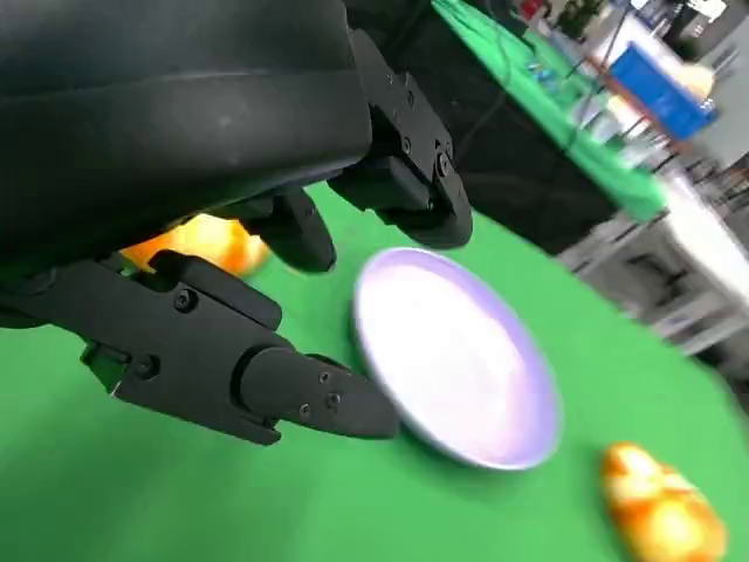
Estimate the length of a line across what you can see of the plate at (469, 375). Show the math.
Real span ≈ 18.8 cm
Edges: (378, 254), (530, 467)
Apparent span = √((530 - 378)² + (467 - 254)²) = 262 px
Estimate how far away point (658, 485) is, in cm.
36.2
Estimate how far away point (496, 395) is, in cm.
37.7
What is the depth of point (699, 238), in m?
1.202
